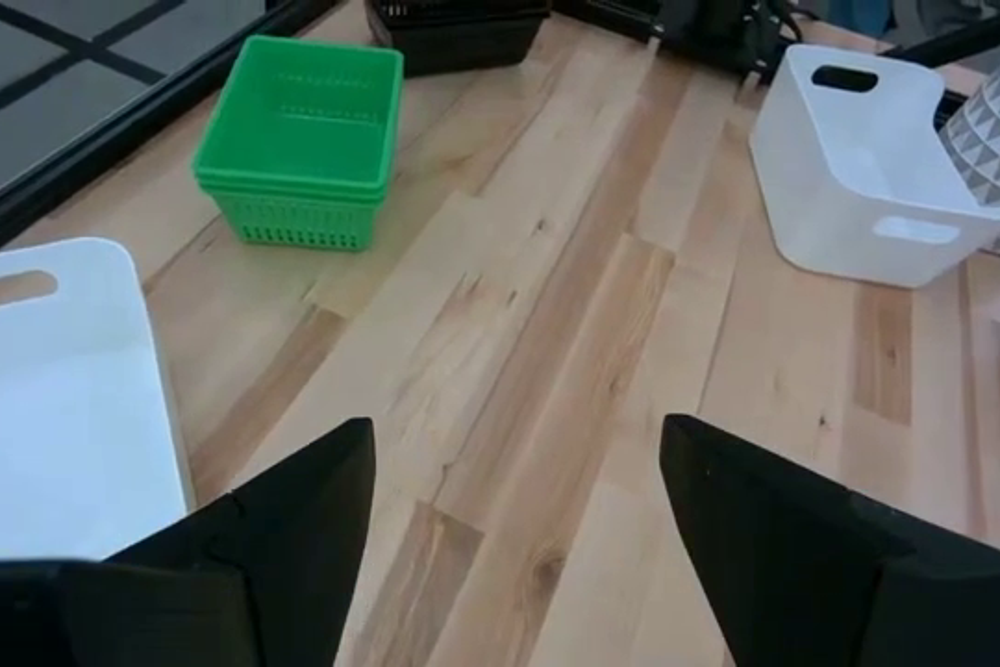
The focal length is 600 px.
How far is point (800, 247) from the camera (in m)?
0.456
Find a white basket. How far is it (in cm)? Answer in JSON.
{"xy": [878, 219], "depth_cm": 41.2}
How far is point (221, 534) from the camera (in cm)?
6.4
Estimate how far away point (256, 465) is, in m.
0.324
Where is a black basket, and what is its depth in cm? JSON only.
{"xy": [454, 36], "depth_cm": 53.1}
